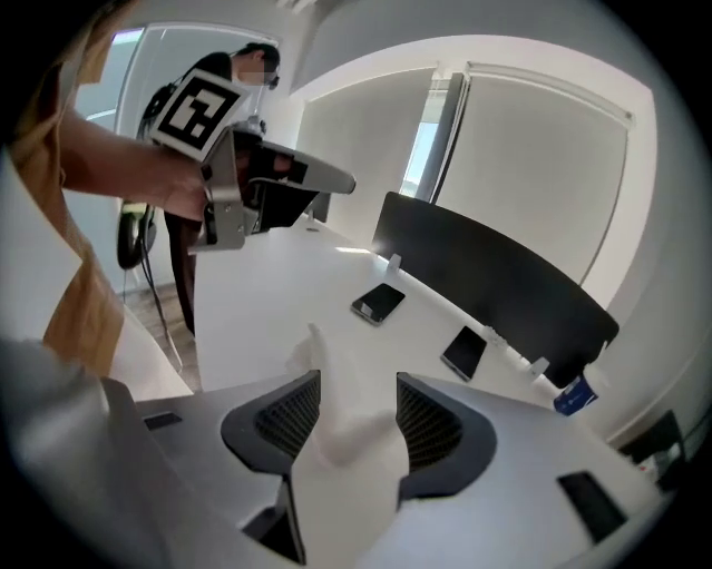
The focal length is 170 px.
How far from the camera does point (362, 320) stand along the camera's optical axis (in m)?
0.34

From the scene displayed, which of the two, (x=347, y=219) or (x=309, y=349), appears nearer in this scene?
(x=309, y=349)

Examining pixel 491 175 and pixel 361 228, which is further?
pixel 361 228

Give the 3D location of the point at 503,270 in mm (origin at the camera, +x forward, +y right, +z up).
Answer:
(348, 375, 37)

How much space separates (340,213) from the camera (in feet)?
3.38

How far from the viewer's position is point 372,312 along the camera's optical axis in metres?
0.36

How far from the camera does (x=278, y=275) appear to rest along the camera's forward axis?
0.40m

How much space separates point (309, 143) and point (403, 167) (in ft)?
3.18

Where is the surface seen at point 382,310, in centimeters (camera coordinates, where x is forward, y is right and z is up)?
(37.2, 6.0, -5.8)

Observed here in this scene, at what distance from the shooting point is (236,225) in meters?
0.13

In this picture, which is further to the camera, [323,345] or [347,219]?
[347,219]

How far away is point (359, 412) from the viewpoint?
18.7 cm

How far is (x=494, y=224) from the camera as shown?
537 millimetres

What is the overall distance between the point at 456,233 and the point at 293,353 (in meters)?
0.49

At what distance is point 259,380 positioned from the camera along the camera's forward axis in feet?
0.60

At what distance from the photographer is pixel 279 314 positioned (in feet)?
0.96

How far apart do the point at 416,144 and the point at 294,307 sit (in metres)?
0.86

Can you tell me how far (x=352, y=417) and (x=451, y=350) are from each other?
249mm

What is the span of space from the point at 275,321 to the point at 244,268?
7.99 inches

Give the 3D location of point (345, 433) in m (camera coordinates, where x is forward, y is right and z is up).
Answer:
(0.161, -0.012, -0.178)

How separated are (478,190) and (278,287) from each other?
80.3 cm

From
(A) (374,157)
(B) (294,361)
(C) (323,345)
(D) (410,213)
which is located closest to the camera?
(B) (294,361)

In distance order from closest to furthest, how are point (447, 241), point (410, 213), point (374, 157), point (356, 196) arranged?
point (447, 241) < point (410, 213) < point (374, 157) < point (356, 196)
